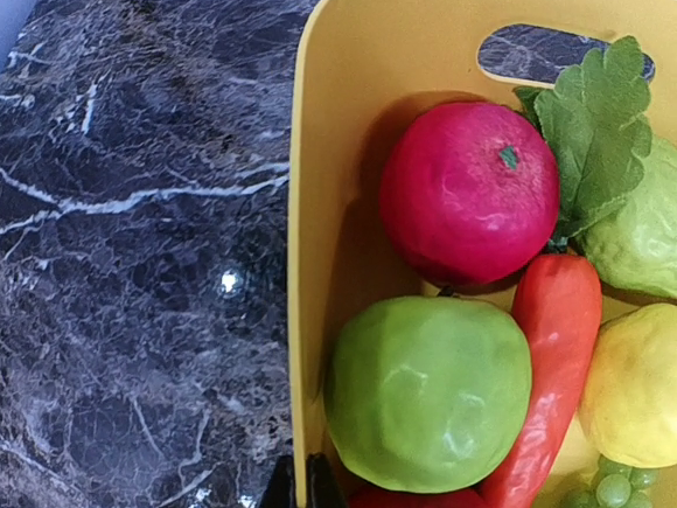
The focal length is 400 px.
Q: Starting from the current fingertip position, how should the arm move in the gripper frame to reach the yellow tub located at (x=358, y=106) in cm?
A: 1.8 right, then 8.1 up, then 6.9 forward
Q: Distance from the jaw tips to the food located at (x=428, y=381) along the approach axis in cm?
A: 2.4
Q: What lateral offset separates the yellow lemon from the gripper's fingertips in cm?
A: 13.1 right
Q: Which side of the fingers is the leaf located at (x=595, y=126) on, and how far over in cm?
A: 11.2 right
Q: I'm aiming for the food located at (x=428, y=381): left or right from here?
A: right
